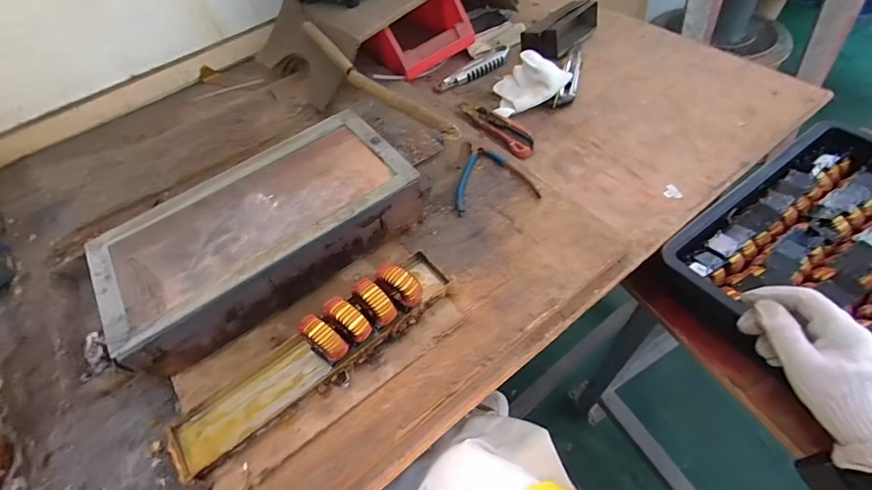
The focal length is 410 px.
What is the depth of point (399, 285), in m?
0.416
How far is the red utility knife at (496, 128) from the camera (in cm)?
63.6
